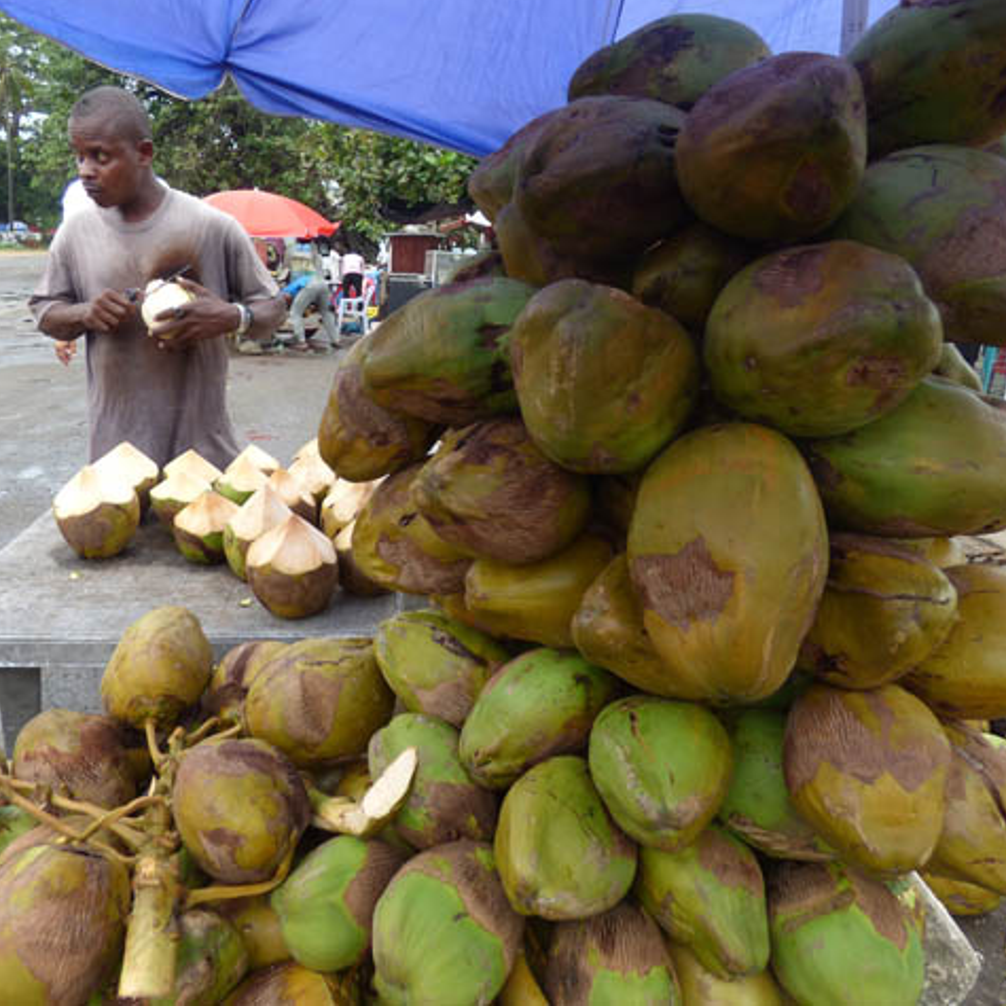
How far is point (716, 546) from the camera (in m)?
0.798
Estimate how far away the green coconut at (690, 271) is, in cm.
93.7
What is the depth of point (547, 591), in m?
1.011
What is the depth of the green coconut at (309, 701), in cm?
124.3
